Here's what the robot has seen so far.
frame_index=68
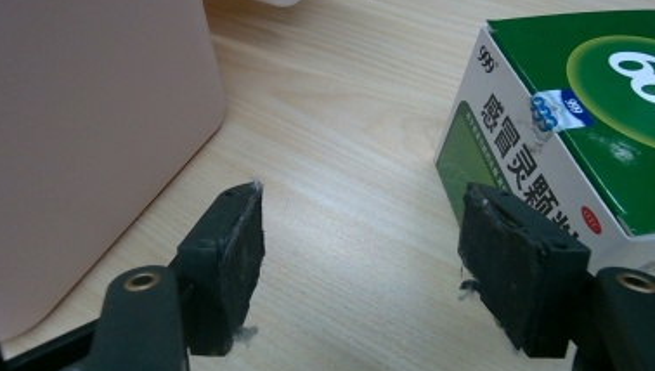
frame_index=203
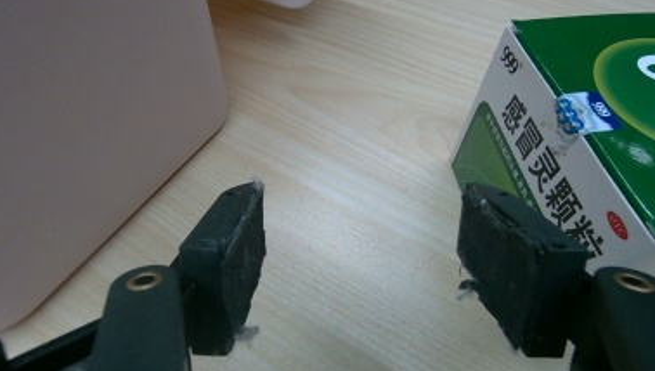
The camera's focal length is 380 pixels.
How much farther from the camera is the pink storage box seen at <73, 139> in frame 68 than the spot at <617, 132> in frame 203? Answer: 3.1 cm
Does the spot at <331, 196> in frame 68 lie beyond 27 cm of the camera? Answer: nope
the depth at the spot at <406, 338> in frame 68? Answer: 14.1 cm
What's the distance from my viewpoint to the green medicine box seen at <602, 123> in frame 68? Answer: 10.1 cm
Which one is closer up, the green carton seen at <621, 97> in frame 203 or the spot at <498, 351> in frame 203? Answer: the green carton seen at <621, 97> in frame 203
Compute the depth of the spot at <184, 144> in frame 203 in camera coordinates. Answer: 17.5 cm
